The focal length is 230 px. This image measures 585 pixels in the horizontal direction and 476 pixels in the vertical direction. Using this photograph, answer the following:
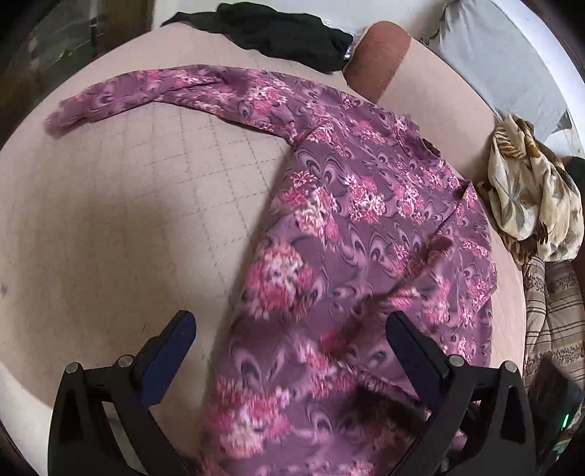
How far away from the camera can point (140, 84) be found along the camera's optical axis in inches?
7.21

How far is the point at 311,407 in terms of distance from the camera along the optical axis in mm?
143

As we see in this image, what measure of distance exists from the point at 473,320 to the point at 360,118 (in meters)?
0.38

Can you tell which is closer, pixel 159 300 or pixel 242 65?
pixel 159 300

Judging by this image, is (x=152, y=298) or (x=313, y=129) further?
(x=313, y=129)

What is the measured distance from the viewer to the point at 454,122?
0.39 m

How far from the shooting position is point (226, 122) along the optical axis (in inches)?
8.80

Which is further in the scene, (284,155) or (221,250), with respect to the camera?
(284,155)

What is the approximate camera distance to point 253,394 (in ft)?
0.41

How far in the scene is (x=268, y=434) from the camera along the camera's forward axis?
119mm

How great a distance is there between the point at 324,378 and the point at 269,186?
0.574 feet

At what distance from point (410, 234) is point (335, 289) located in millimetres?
136

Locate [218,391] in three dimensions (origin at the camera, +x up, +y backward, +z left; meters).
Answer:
(-0.095, -0.120, 0.047)

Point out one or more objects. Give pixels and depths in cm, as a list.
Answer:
- bed [109,219]: 14.4 cm

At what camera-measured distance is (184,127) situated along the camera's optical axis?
202 millimetres

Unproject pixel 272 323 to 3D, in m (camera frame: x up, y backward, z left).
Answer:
(-0.051, -0.143, 0.012)

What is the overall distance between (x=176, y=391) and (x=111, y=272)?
0.331ft

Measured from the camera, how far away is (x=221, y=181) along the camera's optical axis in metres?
0.19
